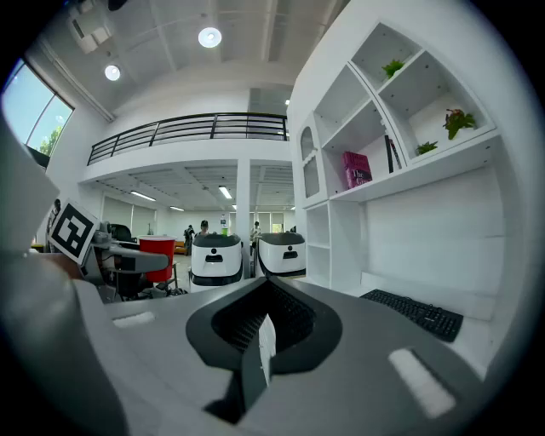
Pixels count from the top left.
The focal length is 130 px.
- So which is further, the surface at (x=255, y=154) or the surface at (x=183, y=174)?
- The surface at (x=183, y=174)
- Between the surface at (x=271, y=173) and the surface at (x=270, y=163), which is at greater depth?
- The surface at (x=271, y=173)
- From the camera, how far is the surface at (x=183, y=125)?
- 2.19 m
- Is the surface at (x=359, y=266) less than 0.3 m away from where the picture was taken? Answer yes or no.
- No
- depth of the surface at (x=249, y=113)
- 2.41 m
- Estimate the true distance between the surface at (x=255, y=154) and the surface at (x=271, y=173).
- 0.94 m
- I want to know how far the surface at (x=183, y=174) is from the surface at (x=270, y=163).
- 1.99 m
